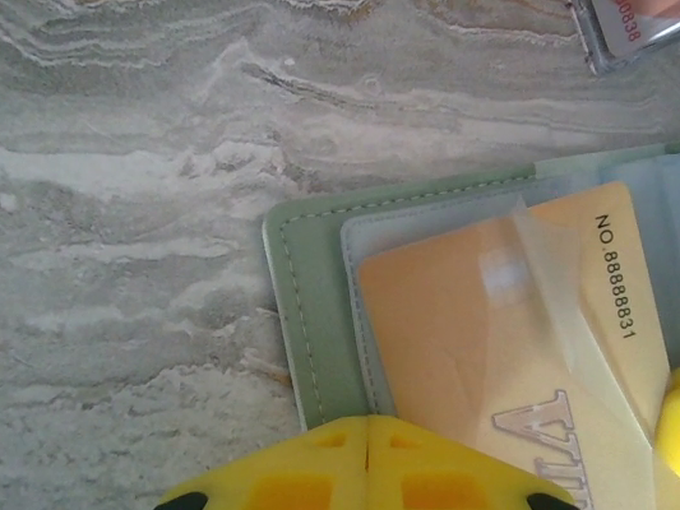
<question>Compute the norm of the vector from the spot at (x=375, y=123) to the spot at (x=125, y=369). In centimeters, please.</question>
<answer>6.5 cm.</answer>
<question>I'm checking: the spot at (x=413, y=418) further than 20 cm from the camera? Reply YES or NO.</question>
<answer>NO.</answer>
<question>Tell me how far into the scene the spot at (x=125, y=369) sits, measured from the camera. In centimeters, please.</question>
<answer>8.4 cm.</answer>
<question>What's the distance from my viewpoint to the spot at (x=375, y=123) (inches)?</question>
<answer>4.0 in.</answer>
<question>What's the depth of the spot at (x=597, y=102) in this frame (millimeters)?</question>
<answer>120 mm.</answer>
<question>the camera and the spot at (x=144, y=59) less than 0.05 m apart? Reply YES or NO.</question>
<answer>NO.</answer>
